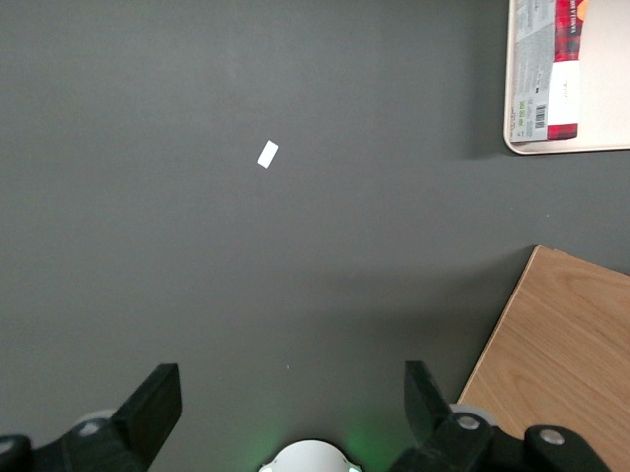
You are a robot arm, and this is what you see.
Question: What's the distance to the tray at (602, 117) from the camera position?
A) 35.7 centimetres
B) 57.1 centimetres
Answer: B

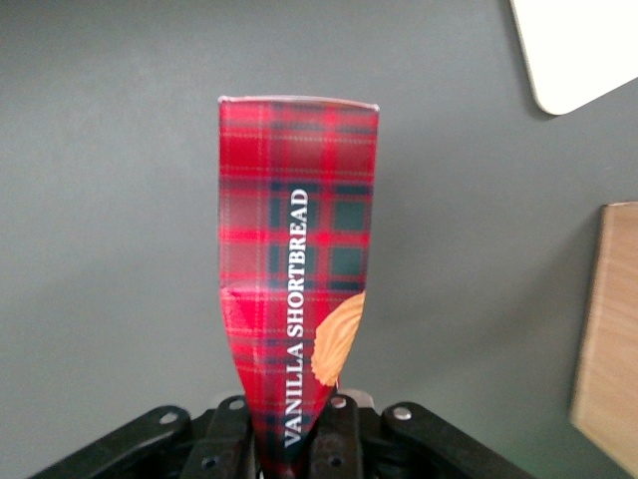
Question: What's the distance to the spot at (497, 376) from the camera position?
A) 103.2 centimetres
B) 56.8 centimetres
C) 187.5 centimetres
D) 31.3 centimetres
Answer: B

